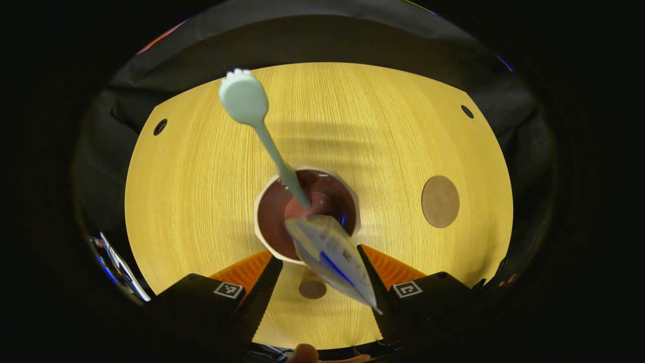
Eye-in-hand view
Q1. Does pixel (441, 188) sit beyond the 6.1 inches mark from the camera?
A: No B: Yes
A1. B

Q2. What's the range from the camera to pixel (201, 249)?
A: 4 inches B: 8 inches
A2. B

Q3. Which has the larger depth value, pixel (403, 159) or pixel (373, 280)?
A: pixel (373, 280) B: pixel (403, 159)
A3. B

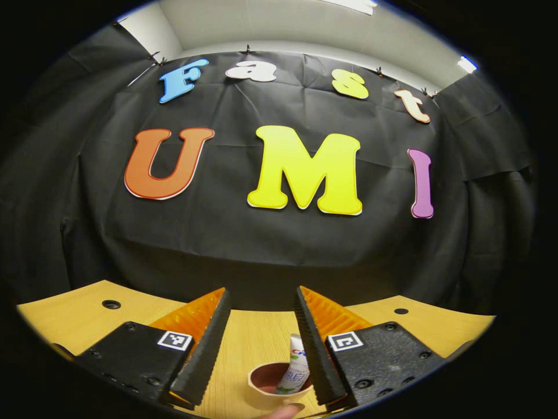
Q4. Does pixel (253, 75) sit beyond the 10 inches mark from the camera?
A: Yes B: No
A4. A

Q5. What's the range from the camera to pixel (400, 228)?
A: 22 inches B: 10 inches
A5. A

